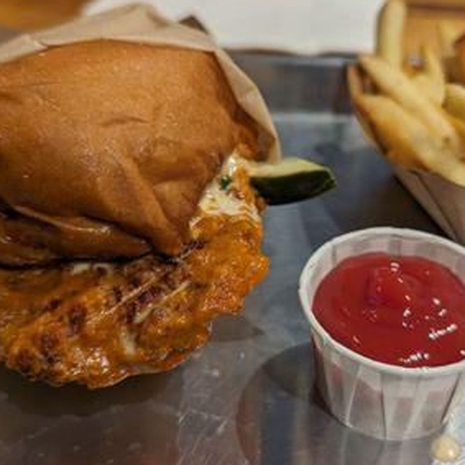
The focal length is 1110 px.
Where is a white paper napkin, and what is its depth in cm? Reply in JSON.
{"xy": [258, 10], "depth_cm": 56.3}
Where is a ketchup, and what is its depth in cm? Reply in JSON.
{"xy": [400, 311], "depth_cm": 32.0}
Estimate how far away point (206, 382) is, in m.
0.345
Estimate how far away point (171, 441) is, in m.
0.327
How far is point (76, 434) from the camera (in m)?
0.328
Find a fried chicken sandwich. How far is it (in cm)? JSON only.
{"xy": [81, 204], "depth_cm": 31.3}
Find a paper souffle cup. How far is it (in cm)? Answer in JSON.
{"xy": [391, 383], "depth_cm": 31.4}
